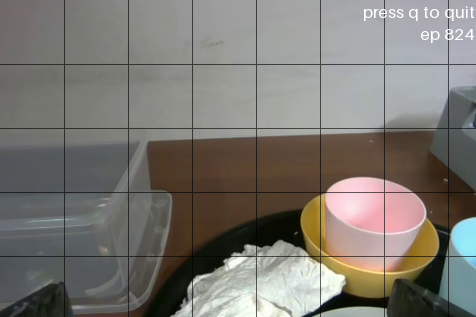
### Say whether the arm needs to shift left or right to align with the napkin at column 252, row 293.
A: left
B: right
B

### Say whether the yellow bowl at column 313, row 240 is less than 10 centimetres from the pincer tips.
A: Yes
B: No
B

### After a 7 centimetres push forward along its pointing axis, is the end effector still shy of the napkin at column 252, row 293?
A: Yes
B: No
A

